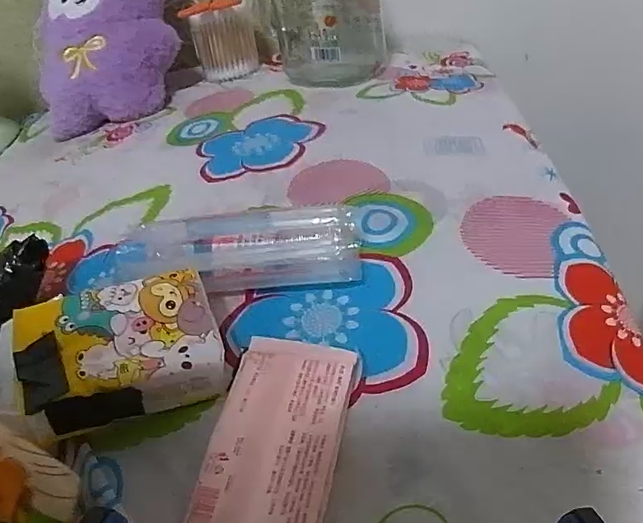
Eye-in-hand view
<question>I'm checking: the spot at <194, 62> further than 1000 millimeters from the camera?</question>
<answer>No</answer>
<question>Find the depth of the spot at <147, 439>. In millimetres, please. Digits only.</question>
<answer>162</answer>
<question>The spot at <360, 120>: more than 100 millimeters from the lens or not?</question>
<answer>Yes</answer>
<question>Which is nearest the camera out of the spot at <410, 9> and the spot at <11, 413>?</question>
<answer>spot at <11, 413></answer>
<question>The spot at <165, 283> is less than 300 millimeters from camera, true?</question>
<answer>Yes</answer>
<question>What's the depth to the spot at <494, 302>? In millimetres, please. Digits only.</question>
<answer>190</answer>
